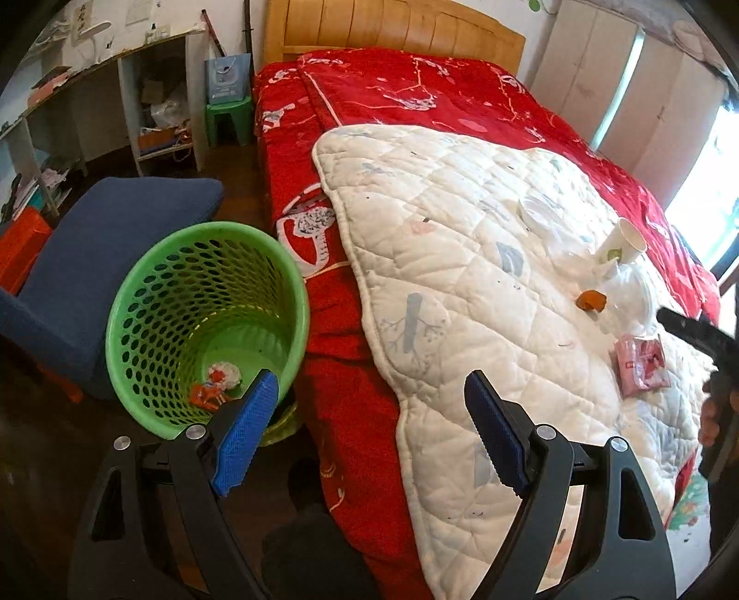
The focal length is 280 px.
- How much distance separates the camera from the white quilt seen at (467, 258) in centimeters? Answer in JSON.
- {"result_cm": 25.2}
- Is the red bed seen at (415, 93) at a shallower depth than the green basket seen at (202, 318)? Answer in JSON.
- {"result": false}
- Depth-wise, the spot at pixel (287, 229) or the spot at pixel (449, 80): which comes first? Answer in JSON.
- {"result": "spot at pixel (287, 229)"}
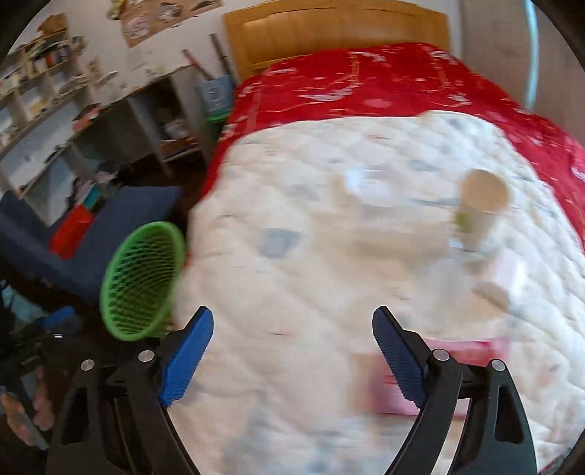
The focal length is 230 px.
- How much distance separates the camera from the white quilt seen at (310, 255) in centimeters? Answer in JSON.
- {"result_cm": 24.9}
- Is the spot at pixel (286, 418) at a shallower depth than the paper cup seen at (479, 203)? Answer in JSON.
- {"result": true}
- Depth-wise, the spot at pixel (349, 272) or the spot at pixel (129, 245): which comes first? Answer in JSON.
- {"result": "spot at pixel (349, 272)"}
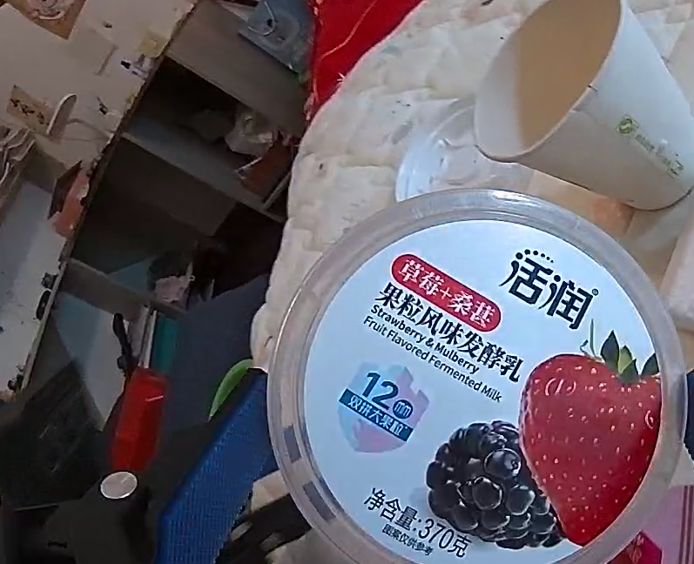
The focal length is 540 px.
- How much distance separates the camera from the round yogurt tub seen at (476, 375) in centimeters? Answer in JSON.
- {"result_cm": 10.4}
- Is the spot at pixel (244, 256) at a shallower depth than the spot at pixel (543, 214)? Answer in JSON.
- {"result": false}
- Depth-wise, the spot at pixel (224, 3) or the spot at pixel (475, 295): which comes first? Answer in JSON.
- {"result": "spot at pixel (475, 295)"}
